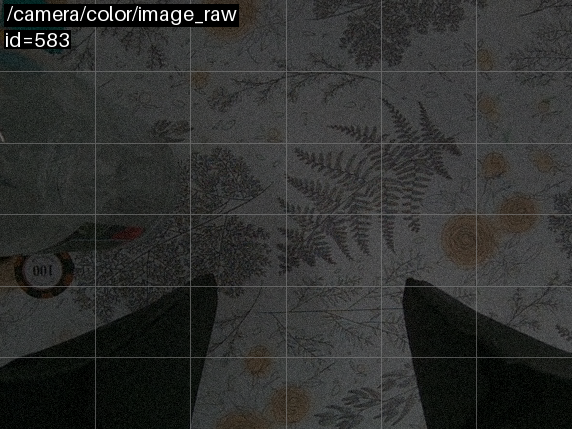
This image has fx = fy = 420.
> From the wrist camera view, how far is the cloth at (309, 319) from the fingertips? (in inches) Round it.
About 6 in.
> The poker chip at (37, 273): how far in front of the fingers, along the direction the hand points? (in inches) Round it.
About 3 in.
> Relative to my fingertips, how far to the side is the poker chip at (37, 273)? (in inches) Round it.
8 in to the left.
